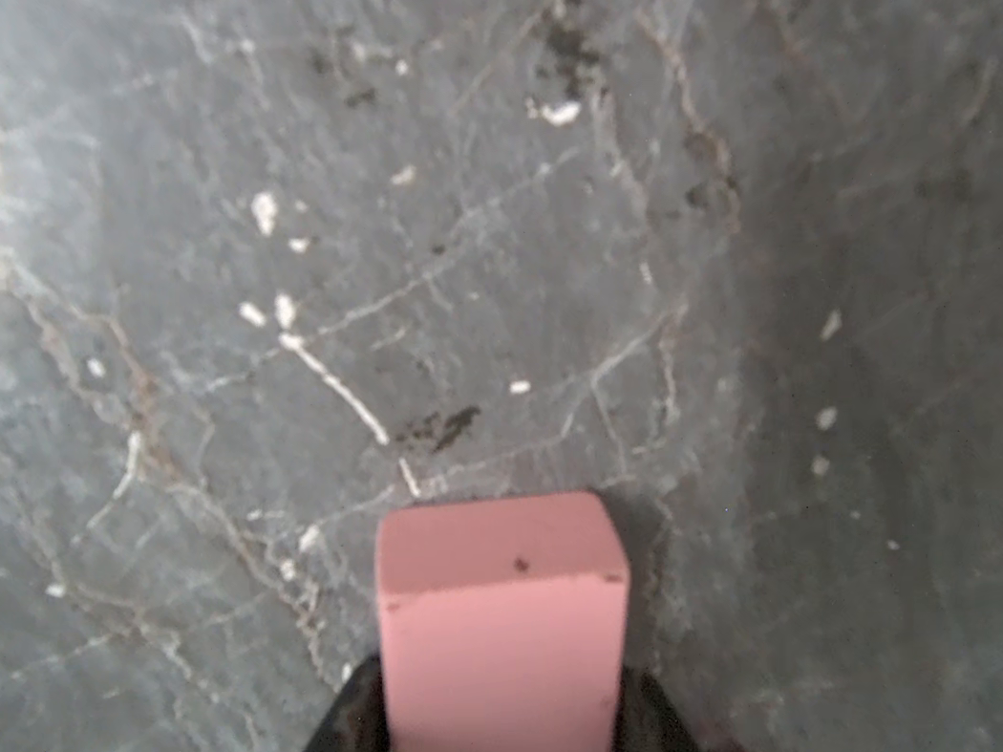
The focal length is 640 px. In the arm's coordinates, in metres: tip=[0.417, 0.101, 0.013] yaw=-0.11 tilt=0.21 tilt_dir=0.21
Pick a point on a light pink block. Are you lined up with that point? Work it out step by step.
Light pink block: pixel (501, 620)
Going straight down, the gripper lands at: (516, 697)
Gap right in the image ≈ -0.004 m
Gap up in the image ≈ 0.025 m
Image right, in the arm's axes = (cos(yaw), sin(yaw)) = (cos(-0.11), sin(-0.11)) = (0.994, -0.110)
Image up, in the arm's axes = (-sin(yaw), cos(yaw)) = (0.110, 0.994)
Move = gap right · image right + gap up · image up = -0.004 · (0.994, -0.110) + 0.025 · (0.110, 0.994) = (-0.001, 0.025) m
New position = tip + move = (0.417, 0.101) + (-0.001, 0.025) = (0.416, 0.126) m
Length of the move = √((-0.001)² + 0.025²) = 0.025 m
Lined up (within 0.02 m)? 0.025 ≥ 0.02, so no
